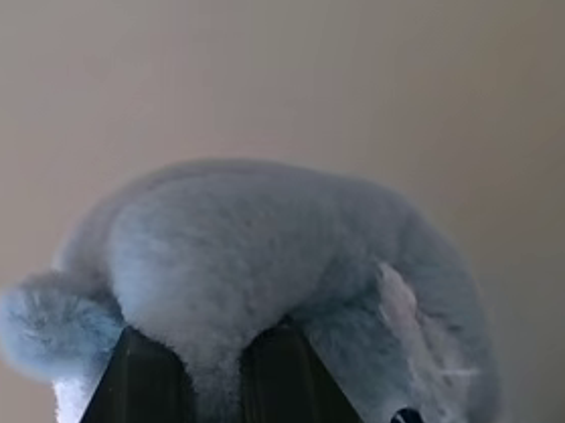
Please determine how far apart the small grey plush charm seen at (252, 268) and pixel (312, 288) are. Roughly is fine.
Roughly 11 mm
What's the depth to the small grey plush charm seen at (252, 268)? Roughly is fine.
Roughly 117 mm
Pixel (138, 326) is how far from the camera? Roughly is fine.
Roughly 113 mm
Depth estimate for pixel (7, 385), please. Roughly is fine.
Roughly 237 mm
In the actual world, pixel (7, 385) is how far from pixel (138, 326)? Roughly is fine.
Roughly 145 mm
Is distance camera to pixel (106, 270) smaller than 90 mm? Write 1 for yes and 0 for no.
0
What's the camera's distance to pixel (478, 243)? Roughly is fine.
Roughly 185 mm
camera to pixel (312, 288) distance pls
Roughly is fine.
Roughly 122 mm
